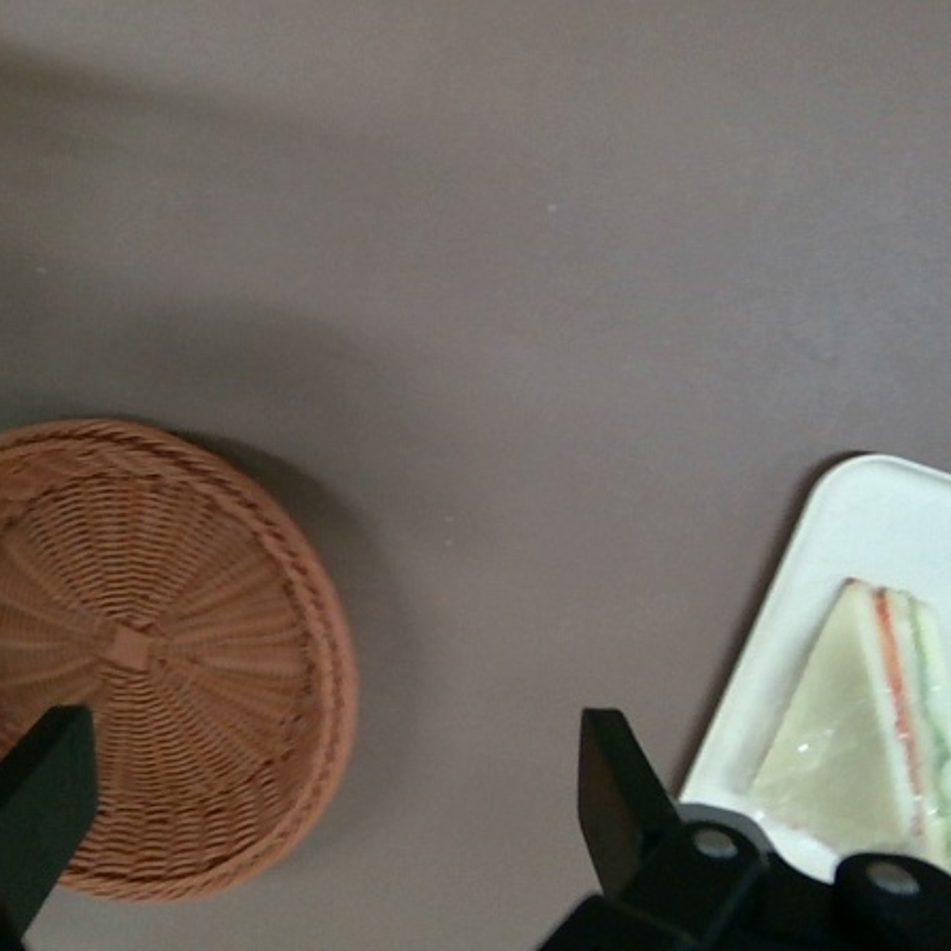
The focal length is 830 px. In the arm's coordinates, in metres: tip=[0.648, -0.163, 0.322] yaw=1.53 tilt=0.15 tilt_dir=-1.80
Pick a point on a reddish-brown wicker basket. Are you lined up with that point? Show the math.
Reddish-brown wicker basket: pixel (90, 562)
Spot straight below the gripper: (460, 465)
Gap right in the picture ~ -0.226 m
Gap up in the picture ~ -0.062 m
Picture right, in the arm's axes = (cos(yaw), sin(yaw)) = (cos(1.53), sin(1.53)) = (0.041, 0.999)
Picture up, in the arm's axes = (-sin(yaw), cos(yaw)) = (-0.999, 0.041)
Move = gap right * picture right + gap up * picture up = -0.226 * (0.041, 0.999) + (-0.062) * (-0.999, 0.041) = (0.053, -0.228) m
Goal = tip + move = (0.648, -0.163) + (0.053, -0.228) = (0.701, -0.391) m
Length of the move = sqrt(0.053**2 + (-0.228)**2) = 0.234 m
Lined up (within 0.02 m)? 0.234 >= 0.02, so no
